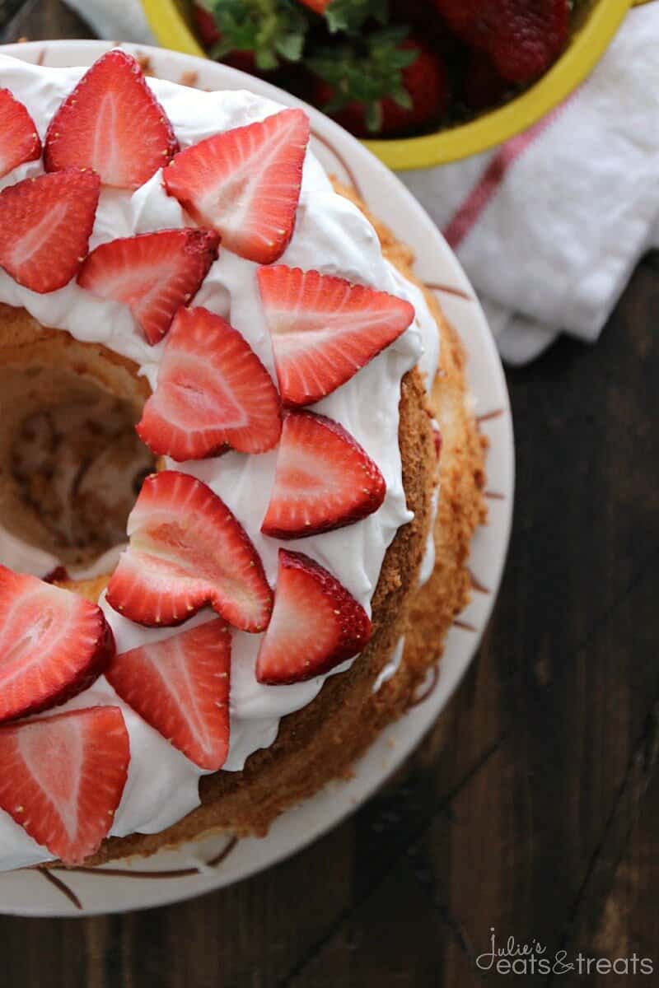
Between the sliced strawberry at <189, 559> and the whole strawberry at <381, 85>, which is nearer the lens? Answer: sliced strawberry
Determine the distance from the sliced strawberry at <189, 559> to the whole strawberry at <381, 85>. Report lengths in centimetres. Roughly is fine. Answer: 18
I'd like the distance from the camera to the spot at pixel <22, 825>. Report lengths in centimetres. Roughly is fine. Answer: 42
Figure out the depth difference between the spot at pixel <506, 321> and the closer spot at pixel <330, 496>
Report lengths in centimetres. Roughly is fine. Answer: 15
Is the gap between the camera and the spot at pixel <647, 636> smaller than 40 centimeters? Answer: No.
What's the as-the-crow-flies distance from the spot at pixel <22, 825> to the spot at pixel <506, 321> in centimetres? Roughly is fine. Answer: 24
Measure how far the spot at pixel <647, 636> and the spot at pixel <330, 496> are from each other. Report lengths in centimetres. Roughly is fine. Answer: 19
